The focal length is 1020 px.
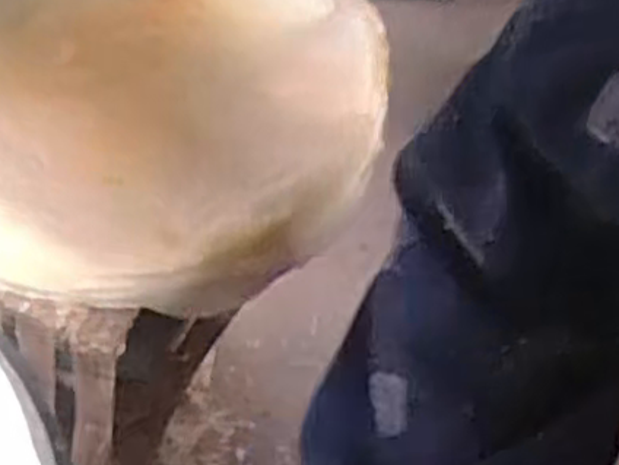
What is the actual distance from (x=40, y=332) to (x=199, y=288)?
0.11 metres

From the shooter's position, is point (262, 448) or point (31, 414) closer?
point (31, 414)

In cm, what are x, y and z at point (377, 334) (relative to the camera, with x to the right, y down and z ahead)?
(2.7, 4.3, 44.6)

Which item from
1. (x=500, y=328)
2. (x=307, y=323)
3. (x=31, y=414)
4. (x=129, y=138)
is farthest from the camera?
(x=307, y=323)

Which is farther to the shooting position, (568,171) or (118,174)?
(118,174)

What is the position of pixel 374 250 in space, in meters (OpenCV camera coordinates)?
(0.105, 0.031, 1.792)

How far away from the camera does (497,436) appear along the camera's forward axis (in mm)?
425

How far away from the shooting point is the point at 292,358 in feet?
5.50

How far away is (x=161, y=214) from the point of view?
66.9cm

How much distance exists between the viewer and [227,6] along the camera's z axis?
0.81 metres

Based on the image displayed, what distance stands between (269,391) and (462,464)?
1.25 meters

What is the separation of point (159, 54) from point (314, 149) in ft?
0.47

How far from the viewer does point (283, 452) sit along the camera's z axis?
1511 mm

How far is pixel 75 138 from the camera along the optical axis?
69.9cm

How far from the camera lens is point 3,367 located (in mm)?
516

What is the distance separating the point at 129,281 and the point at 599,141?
36.5 centimetres

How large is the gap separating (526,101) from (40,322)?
0.41 m

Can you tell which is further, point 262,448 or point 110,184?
point 262,448

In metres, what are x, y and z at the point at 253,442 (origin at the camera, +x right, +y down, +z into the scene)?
(-0.084, 0.307, 1.510)

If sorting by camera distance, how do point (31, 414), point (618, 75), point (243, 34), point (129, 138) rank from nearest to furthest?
point (618, 75) → point (31, 414) → point (129, 138) → point (243, 34)

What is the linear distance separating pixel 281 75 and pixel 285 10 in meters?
0.06

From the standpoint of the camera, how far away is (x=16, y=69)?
73.6 cm

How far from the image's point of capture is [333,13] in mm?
800
